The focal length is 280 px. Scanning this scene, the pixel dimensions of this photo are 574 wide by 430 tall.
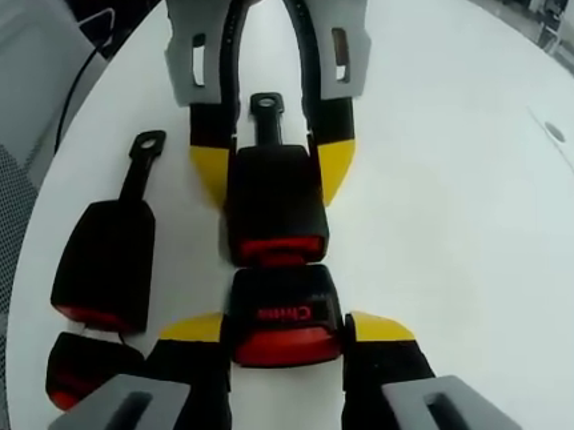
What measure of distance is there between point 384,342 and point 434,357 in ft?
0.258

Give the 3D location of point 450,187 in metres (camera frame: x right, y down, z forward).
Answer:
(0.130, -0.020, 0.197)

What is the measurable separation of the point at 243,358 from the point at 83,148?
0.746ft

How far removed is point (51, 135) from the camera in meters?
0.218

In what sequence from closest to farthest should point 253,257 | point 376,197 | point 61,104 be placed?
point 253,257, point 376,197, point 61,104

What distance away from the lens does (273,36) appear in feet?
1.006

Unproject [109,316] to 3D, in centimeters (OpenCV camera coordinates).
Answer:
(-7.9, 4.7, 10.4)

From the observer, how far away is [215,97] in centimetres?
11.4

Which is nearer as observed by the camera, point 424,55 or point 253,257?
point 253,257

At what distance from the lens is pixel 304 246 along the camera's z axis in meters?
0.135

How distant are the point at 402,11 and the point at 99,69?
20.46 inches

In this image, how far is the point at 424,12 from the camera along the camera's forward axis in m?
0.409

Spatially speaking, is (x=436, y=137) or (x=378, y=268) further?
(x=436, y=137)

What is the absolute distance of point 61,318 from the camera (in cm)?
12.5

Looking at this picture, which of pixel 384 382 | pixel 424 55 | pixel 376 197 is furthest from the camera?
pixel 424 55

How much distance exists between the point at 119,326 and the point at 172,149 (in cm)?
14.1

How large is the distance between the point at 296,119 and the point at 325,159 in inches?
3.60

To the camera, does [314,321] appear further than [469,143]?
No

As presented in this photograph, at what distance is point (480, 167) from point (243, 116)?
21.4cm

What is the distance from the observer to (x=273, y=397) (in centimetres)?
11.9

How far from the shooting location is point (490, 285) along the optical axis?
0.511ft

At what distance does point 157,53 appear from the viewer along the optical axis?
293 millimetres

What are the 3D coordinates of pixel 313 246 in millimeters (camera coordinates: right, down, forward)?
(13, 16, 136)
